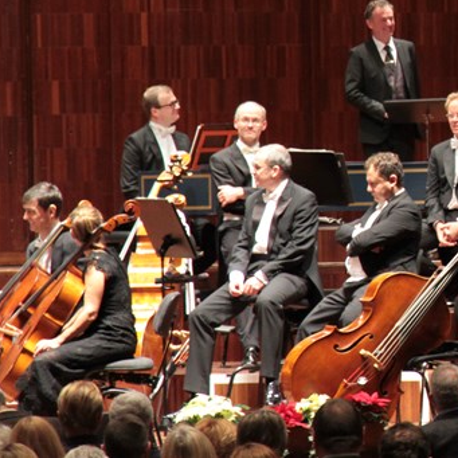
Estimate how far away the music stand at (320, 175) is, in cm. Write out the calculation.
Opposite edges: (290, 177), (348, 177)
True size: about 28.9 cm
Size in pixels = 348 - 290 = 58 px
Focal length: about 3660 px
Distance = focal length * true size / size in pixels = 3660 * 28.9 / 58 = 1823.7 cm
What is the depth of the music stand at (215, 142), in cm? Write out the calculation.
Opposite edges: (190, 168), (235, 129)
True size: about 30.8 cm
Size in pixels = sqrt((235 - 190)^2 + (168 - 129)^2) = 60 px
Distance = focal length * true size / size in pixels = 3660 * 30.8 / 60 = 1878.8 cm
